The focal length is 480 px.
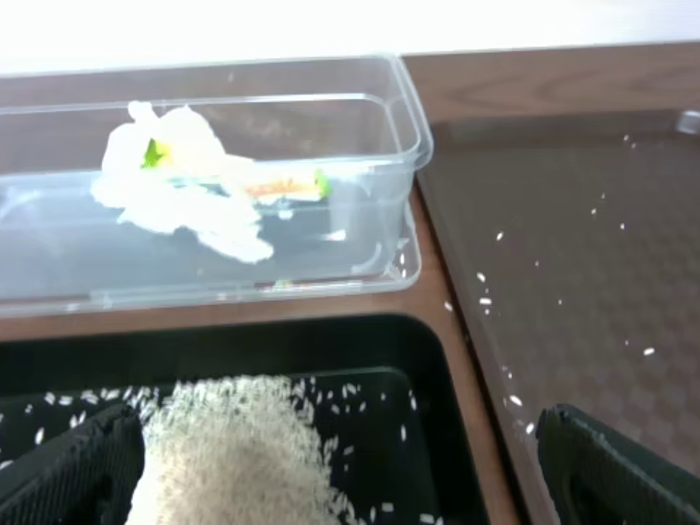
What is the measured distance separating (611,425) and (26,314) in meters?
0.35

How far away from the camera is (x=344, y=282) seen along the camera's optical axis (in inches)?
12.17

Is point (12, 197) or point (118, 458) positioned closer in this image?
point (118, 458)

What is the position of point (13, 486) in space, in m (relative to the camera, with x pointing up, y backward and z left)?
(-0.031, -0.064, 0.047)

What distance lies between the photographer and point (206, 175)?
0.23 m

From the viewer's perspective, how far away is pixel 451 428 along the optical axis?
22.1cm

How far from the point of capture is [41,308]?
11.50 inches

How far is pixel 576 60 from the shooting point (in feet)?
1.78

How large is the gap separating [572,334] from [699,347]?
0.239ft

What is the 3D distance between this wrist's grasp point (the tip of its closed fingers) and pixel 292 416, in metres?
0.16

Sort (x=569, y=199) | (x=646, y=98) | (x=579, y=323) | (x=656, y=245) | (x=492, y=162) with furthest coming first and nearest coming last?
(x=646, y=98) → (x=492, y=162) → (x=569, y=199) → (x=656, y=245) → (x=579, y=323)

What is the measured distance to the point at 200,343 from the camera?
24.7 centimetres

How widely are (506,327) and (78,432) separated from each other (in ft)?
0.83

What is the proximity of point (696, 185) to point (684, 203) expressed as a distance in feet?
0.09

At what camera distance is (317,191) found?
252 millimetres

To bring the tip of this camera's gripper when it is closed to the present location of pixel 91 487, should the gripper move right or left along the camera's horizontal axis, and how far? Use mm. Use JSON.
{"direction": "left", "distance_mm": 43}

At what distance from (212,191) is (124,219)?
0.05 metres

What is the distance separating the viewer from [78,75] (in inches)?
12.33

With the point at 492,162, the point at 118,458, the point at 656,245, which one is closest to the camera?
the point at 118,458

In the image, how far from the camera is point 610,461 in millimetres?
72

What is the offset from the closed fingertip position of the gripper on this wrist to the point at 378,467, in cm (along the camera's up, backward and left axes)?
(-6.6, -13.6, -1.7)

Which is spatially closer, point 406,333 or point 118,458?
point 118,458

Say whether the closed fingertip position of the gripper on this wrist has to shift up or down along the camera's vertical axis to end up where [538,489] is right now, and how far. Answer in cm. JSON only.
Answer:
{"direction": "down", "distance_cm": 7.3}

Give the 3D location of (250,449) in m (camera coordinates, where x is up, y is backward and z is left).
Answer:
(-0.094, -0.236, 0.050)

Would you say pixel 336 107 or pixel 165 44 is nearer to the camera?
pixel 336 107

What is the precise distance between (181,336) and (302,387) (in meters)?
0.07

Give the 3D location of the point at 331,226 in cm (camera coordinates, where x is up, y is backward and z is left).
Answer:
(2.1, -27.6, 1.1)
